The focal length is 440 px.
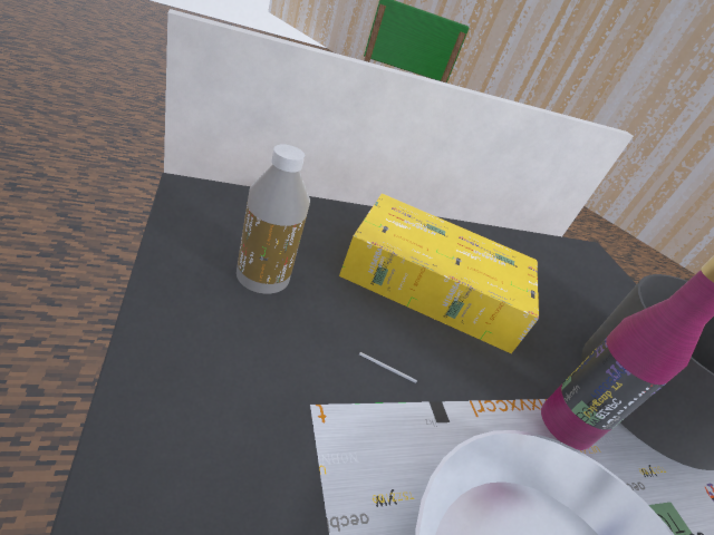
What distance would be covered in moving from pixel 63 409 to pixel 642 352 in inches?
47.45

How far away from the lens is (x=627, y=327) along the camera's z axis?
396 mm

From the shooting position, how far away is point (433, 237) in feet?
1.871

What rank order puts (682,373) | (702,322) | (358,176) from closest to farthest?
(702,322) → (682,373) → (358,176)

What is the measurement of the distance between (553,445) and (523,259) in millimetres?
266

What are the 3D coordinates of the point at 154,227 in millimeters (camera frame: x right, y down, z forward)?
(-242, -47, 531)

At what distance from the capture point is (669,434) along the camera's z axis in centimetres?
47.2

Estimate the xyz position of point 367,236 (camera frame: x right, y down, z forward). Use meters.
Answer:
(0.013, -0.036, 0.528)

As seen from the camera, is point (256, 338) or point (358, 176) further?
point (358, 176)

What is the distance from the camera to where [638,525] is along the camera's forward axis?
0.374 m

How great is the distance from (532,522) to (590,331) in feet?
1.094

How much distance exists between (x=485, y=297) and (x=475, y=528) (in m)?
0.239

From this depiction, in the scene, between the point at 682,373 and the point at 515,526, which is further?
the point at 682,373

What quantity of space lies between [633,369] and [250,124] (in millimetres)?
599

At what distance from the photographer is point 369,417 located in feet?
1.364

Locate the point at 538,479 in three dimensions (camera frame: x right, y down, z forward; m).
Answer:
(0.164, 0.193, 0.403)

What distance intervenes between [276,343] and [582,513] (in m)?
0.321

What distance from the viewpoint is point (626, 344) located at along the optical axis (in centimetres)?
39.1

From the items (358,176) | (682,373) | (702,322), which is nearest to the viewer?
(702,322)

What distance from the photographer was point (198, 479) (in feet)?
1.091

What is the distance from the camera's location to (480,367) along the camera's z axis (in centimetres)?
51.0

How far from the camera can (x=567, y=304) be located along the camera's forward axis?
664 millimetres
